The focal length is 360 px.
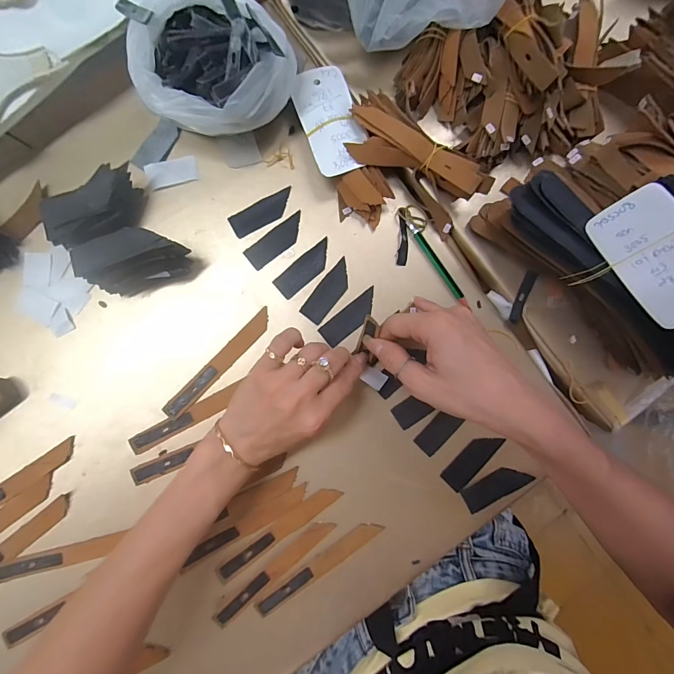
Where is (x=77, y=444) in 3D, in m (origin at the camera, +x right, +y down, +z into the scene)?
(-0.231, 0.095, 0.323)

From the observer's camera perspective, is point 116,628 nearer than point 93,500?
Yes

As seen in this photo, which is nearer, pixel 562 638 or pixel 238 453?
pixel 238 453

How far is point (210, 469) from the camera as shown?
0.894 ft

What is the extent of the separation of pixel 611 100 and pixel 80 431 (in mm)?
587

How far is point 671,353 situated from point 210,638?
456 mm

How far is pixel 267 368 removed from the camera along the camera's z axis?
0.882ft

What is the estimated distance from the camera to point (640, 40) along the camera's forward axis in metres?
0.312

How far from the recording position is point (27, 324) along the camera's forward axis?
0.321 metres

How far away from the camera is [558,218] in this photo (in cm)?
28.3

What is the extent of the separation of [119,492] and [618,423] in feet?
1.498

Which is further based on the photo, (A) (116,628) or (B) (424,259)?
(B) (424,259)

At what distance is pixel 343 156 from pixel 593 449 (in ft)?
0.989

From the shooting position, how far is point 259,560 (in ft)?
1.060

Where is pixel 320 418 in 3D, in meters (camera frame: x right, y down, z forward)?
(-0.012, 0.058, 0.258)

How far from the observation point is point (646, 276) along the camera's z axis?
27.0cm

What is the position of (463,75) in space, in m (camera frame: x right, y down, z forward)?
(0.113, -0.235, 0.315)

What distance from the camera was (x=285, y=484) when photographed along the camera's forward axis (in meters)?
0.328

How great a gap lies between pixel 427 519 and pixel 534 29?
0.425m

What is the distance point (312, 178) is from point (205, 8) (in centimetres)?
15.0

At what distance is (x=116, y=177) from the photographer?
11.71 inches
